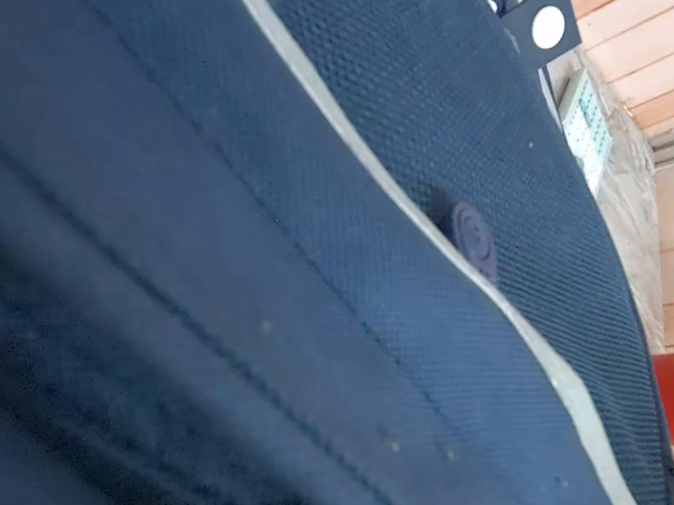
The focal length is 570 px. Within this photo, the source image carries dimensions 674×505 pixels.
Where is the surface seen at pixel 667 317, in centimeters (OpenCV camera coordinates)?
(45.1, 8.3, 74.2)

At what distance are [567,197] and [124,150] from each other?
0.138 m

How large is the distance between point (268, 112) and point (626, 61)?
0.722 metres

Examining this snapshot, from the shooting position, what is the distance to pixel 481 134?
144 millimetres

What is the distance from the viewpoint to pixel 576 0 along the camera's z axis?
0.605 meters

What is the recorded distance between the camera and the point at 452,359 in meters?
0.087

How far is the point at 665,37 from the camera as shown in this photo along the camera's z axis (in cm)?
63.9

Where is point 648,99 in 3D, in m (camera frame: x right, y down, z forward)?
(0.399, -0.179, 0.731)

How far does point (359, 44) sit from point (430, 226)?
0.043 meters

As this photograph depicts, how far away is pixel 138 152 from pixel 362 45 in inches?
2.59

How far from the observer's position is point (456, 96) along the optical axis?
14.1 centimetres

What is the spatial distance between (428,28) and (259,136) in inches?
3.24

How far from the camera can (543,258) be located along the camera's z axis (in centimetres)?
14.9

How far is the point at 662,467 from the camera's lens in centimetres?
15.0

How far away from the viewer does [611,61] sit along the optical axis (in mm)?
676

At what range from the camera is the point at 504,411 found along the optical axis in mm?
91

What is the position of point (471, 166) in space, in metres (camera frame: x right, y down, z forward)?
(0.032, -0.018, 0.136)

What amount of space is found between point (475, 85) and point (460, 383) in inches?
3.43
